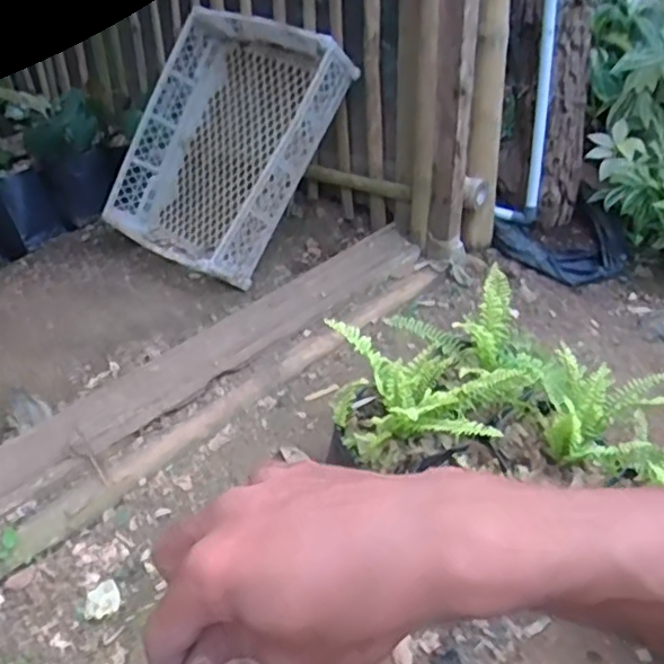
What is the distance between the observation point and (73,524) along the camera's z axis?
922 millimetres

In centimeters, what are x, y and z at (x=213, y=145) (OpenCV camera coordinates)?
(-27.2, -42.9, 156.0)

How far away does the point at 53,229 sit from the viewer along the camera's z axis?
170.8 cm

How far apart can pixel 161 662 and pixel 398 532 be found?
4.76 inches

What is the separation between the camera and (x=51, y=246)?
1.645m

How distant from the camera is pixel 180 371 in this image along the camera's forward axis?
1100mm

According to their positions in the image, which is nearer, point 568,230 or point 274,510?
point 274,510

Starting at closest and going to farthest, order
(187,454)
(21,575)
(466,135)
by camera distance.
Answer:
1. (21,575)
2. (187,454)
3. (466,135)

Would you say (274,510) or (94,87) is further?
(94,87)

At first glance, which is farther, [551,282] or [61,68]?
[61,68]

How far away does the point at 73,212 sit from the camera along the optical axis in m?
1.712

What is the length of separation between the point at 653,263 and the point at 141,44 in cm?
141.6

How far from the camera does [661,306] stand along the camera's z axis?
4.411 ft

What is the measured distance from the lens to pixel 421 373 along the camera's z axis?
0.874m

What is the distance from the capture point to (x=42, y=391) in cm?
113.8

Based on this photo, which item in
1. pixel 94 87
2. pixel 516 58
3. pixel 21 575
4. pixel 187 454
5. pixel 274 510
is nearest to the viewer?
pixel 274 510

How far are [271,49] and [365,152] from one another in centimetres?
32.7

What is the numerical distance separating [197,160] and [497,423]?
3.322 ft

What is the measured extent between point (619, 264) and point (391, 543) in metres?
1.375

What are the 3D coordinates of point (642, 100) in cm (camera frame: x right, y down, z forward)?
(74.1, -55.2, 157.8)

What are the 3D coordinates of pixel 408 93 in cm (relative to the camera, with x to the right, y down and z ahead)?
(15.2, -47.5, 132.9)

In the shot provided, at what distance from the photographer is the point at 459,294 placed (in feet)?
4.477

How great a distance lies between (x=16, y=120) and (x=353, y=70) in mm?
1177
